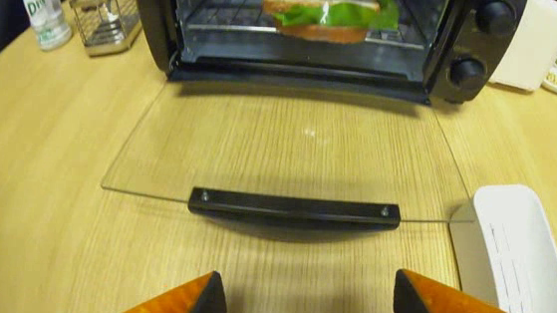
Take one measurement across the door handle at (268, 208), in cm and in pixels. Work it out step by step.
Real size ≈ 13.4 cm
Edges: (188, 202), (401, 220)
Size in the image = √((401 - 188)² + (220 - 202)²) = 214 px
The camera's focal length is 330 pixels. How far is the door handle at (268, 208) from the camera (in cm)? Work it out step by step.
Distance = focal length × real size / size in the image = 330 × 13.4 / 214 = 20.7 cm
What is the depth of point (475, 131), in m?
0.33
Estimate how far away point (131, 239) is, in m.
0.21
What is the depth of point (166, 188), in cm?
24.1
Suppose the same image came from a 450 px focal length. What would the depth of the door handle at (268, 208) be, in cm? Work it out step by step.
Distance = focal length × real size / size in the image = 450 × 13.4 / 214 = 28.2 cm
